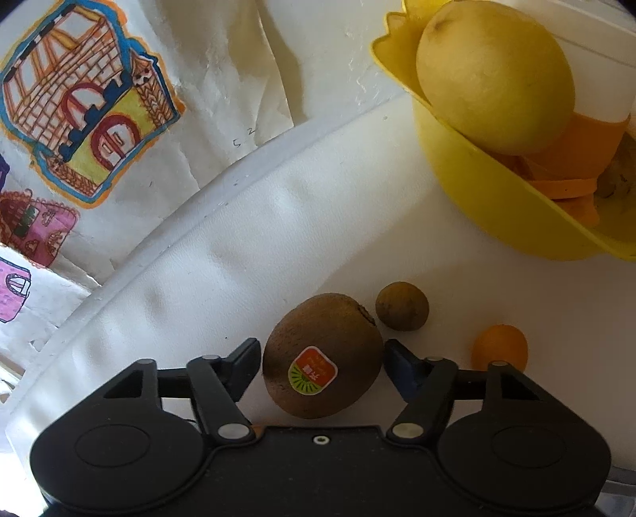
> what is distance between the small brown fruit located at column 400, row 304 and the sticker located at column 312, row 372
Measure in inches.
2.5 inches.
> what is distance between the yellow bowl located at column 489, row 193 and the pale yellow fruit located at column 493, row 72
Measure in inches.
2.4 inches.
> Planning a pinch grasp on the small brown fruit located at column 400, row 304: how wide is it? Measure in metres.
0.029 metres.
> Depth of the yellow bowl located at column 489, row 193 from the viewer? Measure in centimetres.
10.5 centimetres.
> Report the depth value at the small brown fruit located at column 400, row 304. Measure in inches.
5.9 inches.
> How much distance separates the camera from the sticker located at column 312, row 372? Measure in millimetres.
109 millimetres.
